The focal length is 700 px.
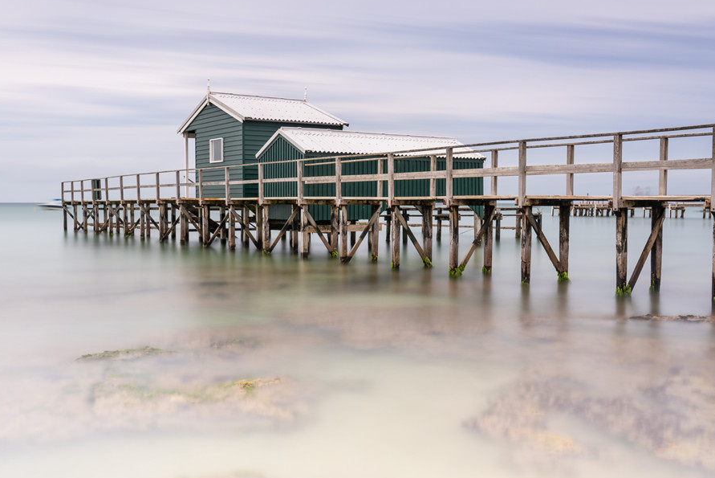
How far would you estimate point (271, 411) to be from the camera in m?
6.24

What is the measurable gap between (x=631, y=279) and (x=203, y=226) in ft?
54.7

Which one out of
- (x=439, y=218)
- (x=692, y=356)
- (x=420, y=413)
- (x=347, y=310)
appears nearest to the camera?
(x=420, y=413)

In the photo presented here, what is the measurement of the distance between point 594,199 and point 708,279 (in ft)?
14.5

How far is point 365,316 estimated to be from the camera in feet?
35.9

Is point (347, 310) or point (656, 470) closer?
point (656, 470)

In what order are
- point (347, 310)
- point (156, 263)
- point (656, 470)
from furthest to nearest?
point (156, 263) > point (347, 310) > point (656, 470)

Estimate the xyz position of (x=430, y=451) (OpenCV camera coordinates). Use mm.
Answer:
(562, 1638, 5356)

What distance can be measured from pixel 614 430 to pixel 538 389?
1.19 meters

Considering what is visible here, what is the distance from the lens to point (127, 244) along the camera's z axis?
2754cm

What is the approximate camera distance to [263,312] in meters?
11.5

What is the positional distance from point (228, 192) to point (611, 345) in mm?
17063

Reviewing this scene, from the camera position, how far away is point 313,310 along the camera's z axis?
11620 millimetres

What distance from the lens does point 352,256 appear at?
2070cm

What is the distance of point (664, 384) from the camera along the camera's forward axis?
7.04m

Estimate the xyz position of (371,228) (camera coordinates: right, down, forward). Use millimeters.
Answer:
(358, -274, 18415)

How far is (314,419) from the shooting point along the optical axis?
6.06 m

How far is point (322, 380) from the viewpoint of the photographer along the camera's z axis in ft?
23.8

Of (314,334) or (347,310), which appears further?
(347,310)

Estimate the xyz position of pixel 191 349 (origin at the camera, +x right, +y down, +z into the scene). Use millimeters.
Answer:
(-2069, 1379, 8666)

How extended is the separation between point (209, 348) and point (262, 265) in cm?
1019

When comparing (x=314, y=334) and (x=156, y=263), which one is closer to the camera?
(x=314, y=334)

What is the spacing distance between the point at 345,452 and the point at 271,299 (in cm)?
775
